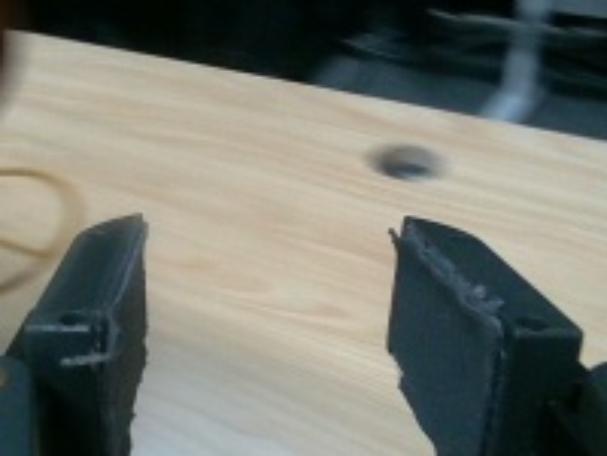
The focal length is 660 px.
- How far away from the viewer does the point at (259, 411) sit in m? Just the number.
= 0.328
- Out of the point at (471, 387) and the point at (37, 183), which one is the farther away?
= point at (37, 183)
- Along the camera's optical axis, how much farther is the point at (478, 31) than the point at (377, 390) in m? Just the number.
= 1.726
- Can you see whether the point at (408, 317) or the point at (389, 424) is farther from the camera?
= point at (389, 424)
- I want to know how far the point at (377, 390) is from the point at (37, 183). Report lengths in m. Just the number.
= 0.315
- Please give distance of the point at (471, 387) from the point at (259, 411). Report lengths in m. Just the number.
= 0.261
